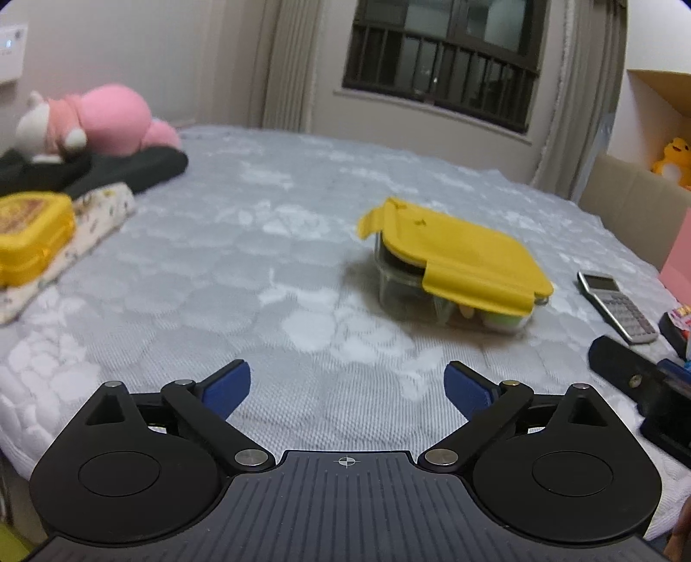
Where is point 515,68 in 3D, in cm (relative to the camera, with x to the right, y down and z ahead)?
(121.6, -156.0, 169.6)

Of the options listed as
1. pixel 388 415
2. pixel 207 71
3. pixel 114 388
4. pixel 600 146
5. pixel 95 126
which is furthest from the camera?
pixel 600 146

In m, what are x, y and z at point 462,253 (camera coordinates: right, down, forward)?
(0.118, -0.032, 0.312)

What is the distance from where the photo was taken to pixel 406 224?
1.110 feet

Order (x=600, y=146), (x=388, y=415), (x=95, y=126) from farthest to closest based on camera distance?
(x=600, y=146), (x=95, y=126), (x=388, y=415)

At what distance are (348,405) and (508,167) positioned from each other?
7.634ft

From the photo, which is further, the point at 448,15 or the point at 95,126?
the point at 448,15

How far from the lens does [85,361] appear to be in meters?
0.189

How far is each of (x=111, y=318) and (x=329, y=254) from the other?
0.850ft

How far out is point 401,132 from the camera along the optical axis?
200.8cm

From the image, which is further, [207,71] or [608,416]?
[207,71]

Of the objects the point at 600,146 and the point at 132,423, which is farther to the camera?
the point at 600,146

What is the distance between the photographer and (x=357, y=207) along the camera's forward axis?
0.563 metres

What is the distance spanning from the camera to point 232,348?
24.1 centimetres

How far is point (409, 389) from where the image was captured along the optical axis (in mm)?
234

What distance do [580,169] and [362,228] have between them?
2.308 m

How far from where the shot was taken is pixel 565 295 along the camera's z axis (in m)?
0.421

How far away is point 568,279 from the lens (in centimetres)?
47.7

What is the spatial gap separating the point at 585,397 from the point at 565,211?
1.267 meters

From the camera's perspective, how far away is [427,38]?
5.587ft

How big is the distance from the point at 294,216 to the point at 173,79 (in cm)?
112.4

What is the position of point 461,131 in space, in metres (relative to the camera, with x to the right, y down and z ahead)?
(0.801, -1.060, 1.953)

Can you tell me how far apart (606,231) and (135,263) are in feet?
4.658
